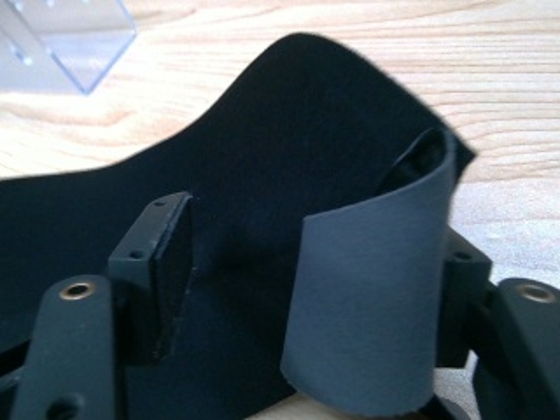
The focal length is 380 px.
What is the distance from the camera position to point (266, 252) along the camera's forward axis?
0.419 ft

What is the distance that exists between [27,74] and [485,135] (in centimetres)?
26.4

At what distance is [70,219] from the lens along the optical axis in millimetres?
167

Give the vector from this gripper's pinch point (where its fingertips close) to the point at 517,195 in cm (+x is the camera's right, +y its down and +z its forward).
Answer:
(7.8, -1.1, 1.8)

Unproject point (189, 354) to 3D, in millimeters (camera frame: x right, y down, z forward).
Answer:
(-26, 41, 107)

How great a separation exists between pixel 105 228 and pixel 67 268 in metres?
0.023

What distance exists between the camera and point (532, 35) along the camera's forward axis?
16.4 centimetres

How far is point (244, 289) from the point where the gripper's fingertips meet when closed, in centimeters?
2.3

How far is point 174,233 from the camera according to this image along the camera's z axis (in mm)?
84

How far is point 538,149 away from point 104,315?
146mm

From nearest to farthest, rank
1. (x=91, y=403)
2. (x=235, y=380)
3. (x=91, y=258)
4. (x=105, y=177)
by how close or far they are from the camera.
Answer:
1. (x=91, y=403)
2. (x=235, y=380)
3. (x=91, y=258)
4. (x=105, y=177)

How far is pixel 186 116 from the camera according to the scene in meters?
0.196

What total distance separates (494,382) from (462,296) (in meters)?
0.015

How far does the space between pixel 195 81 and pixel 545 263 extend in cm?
18.0

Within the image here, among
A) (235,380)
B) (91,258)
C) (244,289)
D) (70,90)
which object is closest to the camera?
(235,380)

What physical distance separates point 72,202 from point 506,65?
0.198m

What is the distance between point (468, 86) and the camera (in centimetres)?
16.0

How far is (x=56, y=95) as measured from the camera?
244 mm

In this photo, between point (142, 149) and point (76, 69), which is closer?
point (142, 149)

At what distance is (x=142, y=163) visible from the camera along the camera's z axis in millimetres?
180

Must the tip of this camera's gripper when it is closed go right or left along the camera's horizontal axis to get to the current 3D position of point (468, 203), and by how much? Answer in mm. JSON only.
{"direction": "right", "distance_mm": 63}

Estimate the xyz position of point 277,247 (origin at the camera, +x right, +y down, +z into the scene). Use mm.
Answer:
(-1, 12, 127)

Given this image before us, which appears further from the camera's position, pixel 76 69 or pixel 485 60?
pixel 76 69

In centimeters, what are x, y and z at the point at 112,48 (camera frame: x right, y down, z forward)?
(-11.5, -11.2, 25.3)

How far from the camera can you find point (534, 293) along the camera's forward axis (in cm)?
7.0

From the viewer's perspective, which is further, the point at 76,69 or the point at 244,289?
the point at 76,69

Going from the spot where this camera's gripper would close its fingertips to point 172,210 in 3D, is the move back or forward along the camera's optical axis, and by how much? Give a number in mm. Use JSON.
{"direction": "back", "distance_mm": 21}
